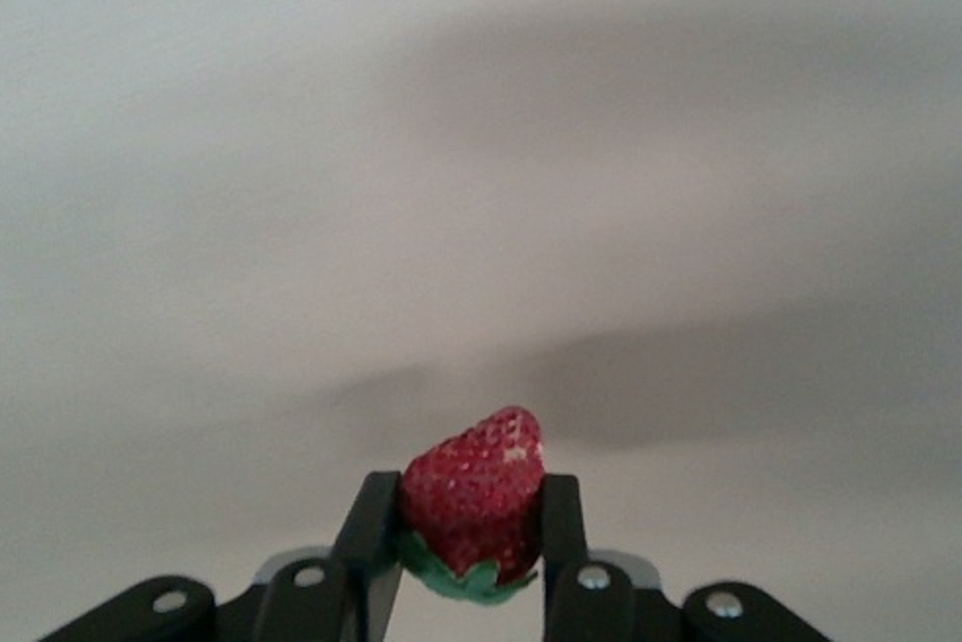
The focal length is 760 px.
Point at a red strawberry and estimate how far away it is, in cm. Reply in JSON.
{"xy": [470, 503], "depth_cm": 13.8}
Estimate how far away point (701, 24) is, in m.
0.181
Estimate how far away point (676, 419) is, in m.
0.211
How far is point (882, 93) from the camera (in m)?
0.185
